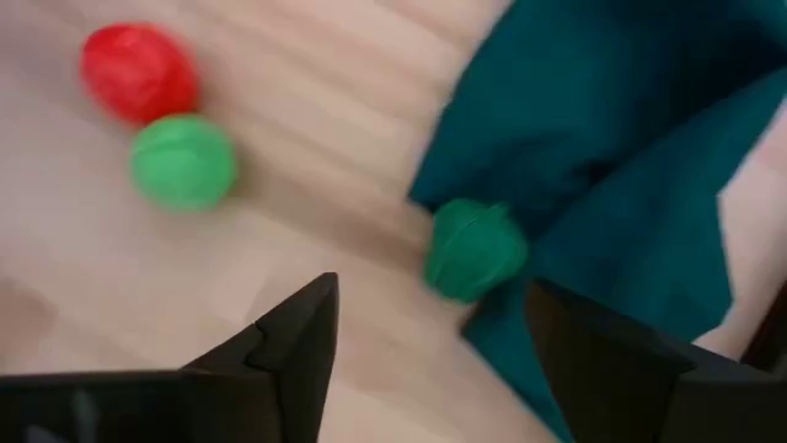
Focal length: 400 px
Judging by the camera image, is 'the gripper is not to the right of the red ball' true or false?
[A] true
[B] false
B

Would pulling the red ball to the left bring it closer to the centre of the photo?
[A] no
[B] yes
A

